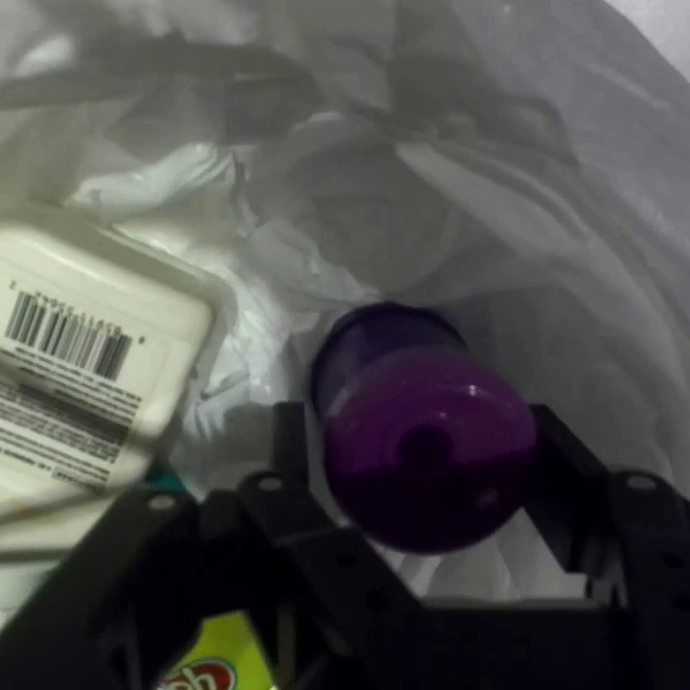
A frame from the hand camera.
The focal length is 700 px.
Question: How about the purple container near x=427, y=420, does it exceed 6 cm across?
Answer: No.

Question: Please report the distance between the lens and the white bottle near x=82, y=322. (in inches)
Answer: 6.2 in.

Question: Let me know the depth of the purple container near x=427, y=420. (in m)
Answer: 0.141 m.

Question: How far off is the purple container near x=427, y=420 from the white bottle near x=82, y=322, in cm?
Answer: 7.8 cm.

